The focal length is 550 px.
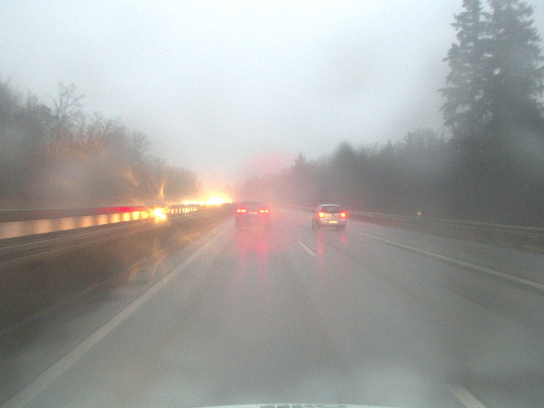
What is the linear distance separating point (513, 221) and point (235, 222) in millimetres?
15772

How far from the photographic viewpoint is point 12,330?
637 centimetres

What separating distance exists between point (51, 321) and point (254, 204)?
20.5 m

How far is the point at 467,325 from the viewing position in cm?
709

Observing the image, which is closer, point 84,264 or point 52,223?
point 84,264

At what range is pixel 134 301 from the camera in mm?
8427

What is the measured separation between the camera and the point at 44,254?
9316mm

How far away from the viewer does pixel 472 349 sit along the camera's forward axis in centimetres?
581

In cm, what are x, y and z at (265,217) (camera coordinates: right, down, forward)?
(-34, 64, 2749)

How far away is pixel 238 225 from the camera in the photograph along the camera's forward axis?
89.9 ft

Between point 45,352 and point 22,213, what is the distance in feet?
13.6

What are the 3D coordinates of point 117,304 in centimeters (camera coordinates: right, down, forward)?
(-243, 150, 862)

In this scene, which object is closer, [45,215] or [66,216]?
[45,215]

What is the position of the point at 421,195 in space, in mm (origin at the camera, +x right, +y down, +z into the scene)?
(9125, -488, 33557)

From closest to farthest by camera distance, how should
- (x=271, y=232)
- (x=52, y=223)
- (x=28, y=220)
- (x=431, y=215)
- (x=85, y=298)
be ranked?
1. (x=85, y=298)
2. (x=28, y=220)
3. (x=52, y=223)
4. (x=271, y=232)
5. (x=431, y=215)

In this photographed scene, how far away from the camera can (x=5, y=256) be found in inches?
317

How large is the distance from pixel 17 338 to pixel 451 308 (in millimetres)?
5876

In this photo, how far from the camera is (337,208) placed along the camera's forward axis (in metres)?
29.7

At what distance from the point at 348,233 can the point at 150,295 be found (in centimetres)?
2132

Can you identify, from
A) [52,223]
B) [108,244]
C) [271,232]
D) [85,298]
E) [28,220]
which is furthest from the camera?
[271,232]

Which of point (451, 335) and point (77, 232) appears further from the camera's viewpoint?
point (77, 232)

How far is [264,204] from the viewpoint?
2751 cm

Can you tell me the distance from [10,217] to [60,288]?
1.58 metres
